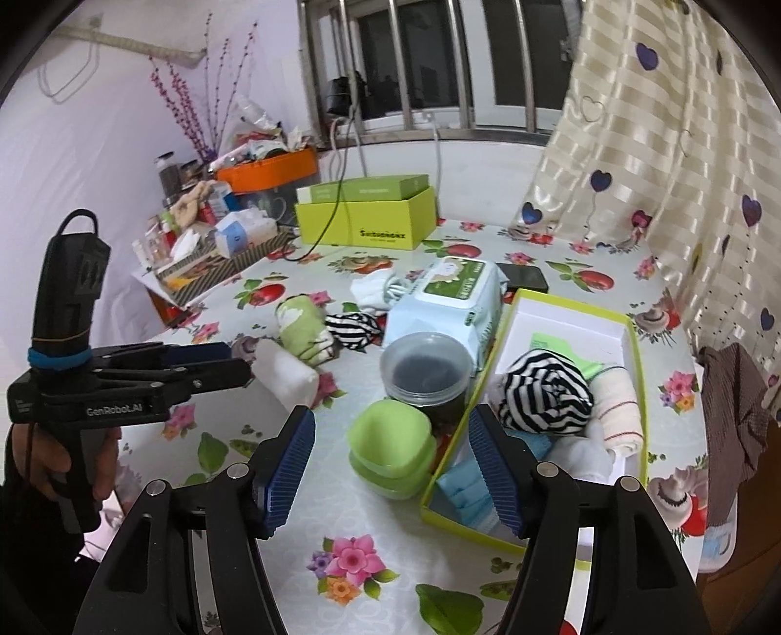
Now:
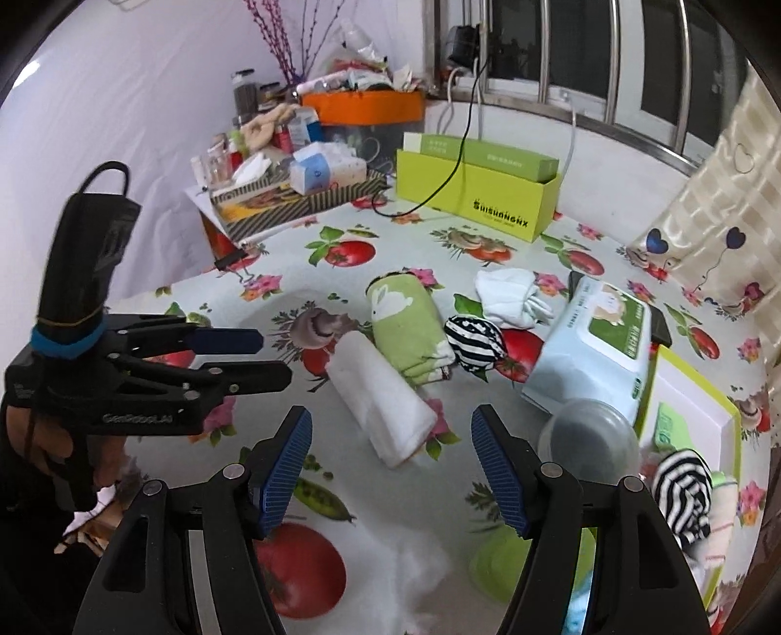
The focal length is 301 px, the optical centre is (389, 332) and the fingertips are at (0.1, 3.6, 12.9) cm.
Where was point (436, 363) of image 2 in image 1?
[320, 346]
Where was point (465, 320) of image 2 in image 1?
[344, 315]
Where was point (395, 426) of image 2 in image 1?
[294, 391]
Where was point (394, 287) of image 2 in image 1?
[291, 306]
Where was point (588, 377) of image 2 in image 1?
[425, 322]
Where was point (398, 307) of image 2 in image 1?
[293, 318]
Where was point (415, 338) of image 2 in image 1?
[304, 333]
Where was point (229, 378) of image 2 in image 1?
[192, 376]
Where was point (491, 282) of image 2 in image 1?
[360, 284]
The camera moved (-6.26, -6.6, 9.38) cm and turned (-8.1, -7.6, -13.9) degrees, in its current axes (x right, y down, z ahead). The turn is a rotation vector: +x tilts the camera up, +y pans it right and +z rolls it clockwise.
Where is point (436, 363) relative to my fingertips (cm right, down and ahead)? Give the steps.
Match in image 1: (320, 346)
Lens distortion: small
Corrected for the turn = (320, 346) rotated by (8.1, 7.6, 13.9) degrees = (364, 292)
Shift in x = 364 - 436 = -72 px
Pixels from centre = 364 - 389 = -25 px
Depth = (focal length · move right - pixels from centre · move ahead) / shift = (301 · (-6.26) - (-25) · 9.38) / (-72) = (-1884.26 - (-234.5)) / (-72) = -1649.76 / (-72) = 22.9 cm
Right of the camera = (x - centre x) · depth / focal length = (436 - 389) · 22.9 / 301 = 3.6 cm
Down from the camera = (y - centre y) · depth / focal length = (363 - 332) · 22.9 / 301 = 2.4 cm
Offset = (right, down, depth) - fingertips = (3.6, 2.4, 22.9) - (0.1, 3.6, 12.9) = (3.5, -1.2, 10.0) cm
Between the fingers? no
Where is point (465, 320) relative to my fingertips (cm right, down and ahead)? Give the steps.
Match in image 1: (344, 315)
Lens distortion: small
Corrected for the turn = (344, 315) rotated by (8.1, 7.6, 13.9) degrees = (394, 267)
Shift in x = 394 - 465 = -71 px
Pixels from centre = 394 - 389 = 5 px
Depth = (focal length · move right - pixels from centre · move ahead) / shift = (301 · (-6.26) - 5 · 9.38) / (-71) = (-1884.26 - 46.9) / (-71) = -1931.16 / (-71) = 27.2 cm
Right of the camera = (x - centre x) · depth / focal length = (465 - 389) · 27.2 / 301 = 6.9 cm
Down from the camera = (y - centre y) · depth / focal length = (320 - 332) · 27.2 / 301 = -1.1 cm
Offset = (right, down, depth) - fingertips = (6.9, -1.1, 27.2) - (0.1, 3.6, 12.9) = (6.8, -4.7, 14.3) cm
Between the fingers? no
